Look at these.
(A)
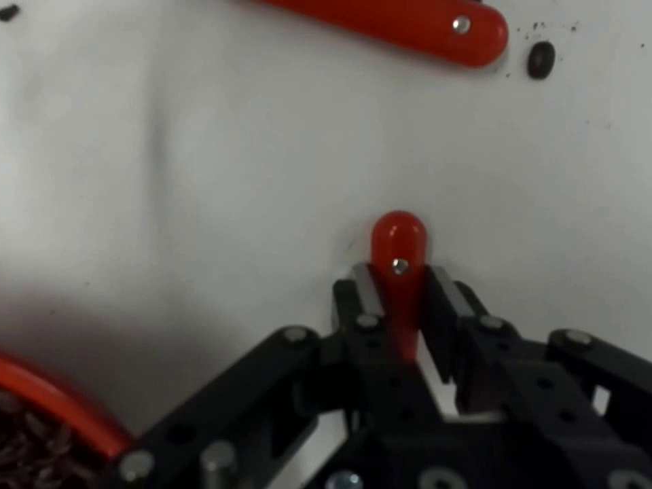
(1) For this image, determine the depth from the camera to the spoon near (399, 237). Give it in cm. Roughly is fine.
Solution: 16
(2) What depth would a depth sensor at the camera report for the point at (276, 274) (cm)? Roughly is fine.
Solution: 17
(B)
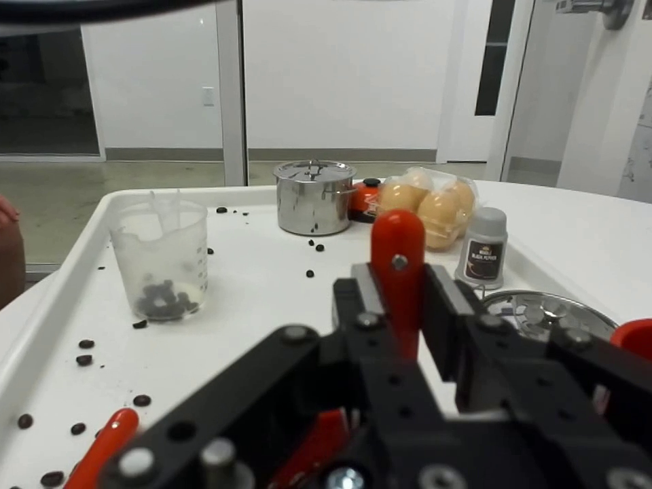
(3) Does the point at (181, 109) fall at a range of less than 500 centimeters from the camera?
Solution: Yes.
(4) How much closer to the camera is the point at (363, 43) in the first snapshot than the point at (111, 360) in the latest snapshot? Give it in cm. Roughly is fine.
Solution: 21
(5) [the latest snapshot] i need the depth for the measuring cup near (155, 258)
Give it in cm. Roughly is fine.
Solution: 38
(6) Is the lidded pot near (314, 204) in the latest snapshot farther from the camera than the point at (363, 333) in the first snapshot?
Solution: Yes.
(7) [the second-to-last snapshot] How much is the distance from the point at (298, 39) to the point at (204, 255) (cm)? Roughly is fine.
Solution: 7
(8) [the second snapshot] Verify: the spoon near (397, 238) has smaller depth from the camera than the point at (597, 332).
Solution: Yes.
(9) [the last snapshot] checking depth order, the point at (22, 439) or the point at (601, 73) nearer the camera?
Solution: point at (22, 439)
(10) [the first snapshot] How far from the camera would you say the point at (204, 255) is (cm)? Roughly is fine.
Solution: 16
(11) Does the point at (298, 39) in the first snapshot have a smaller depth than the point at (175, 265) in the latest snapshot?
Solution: Yes.
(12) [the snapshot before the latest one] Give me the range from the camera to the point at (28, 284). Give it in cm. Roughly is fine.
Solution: 15
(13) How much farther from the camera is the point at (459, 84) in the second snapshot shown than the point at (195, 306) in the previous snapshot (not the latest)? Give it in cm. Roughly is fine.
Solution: 289
